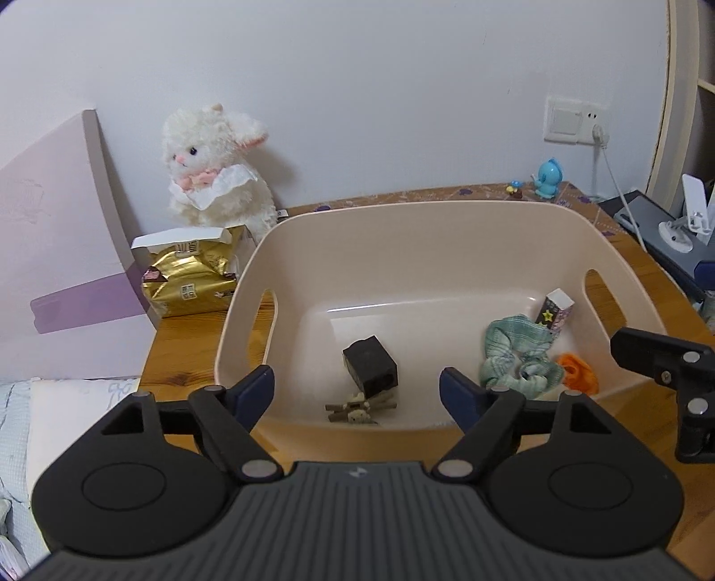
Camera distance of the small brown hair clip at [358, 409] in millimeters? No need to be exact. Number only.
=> 257
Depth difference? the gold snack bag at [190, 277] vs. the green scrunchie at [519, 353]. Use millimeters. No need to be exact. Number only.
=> 101
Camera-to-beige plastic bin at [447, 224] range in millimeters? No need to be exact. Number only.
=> 296
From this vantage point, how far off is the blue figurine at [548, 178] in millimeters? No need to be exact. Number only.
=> 484
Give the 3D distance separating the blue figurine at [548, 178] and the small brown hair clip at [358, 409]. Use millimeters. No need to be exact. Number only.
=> 493
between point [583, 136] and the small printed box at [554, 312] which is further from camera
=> point [583, 136]
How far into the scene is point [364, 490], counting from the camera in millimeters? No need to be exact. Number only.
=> 54
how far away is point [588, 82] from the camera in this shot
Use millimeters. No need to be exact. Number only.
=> 425
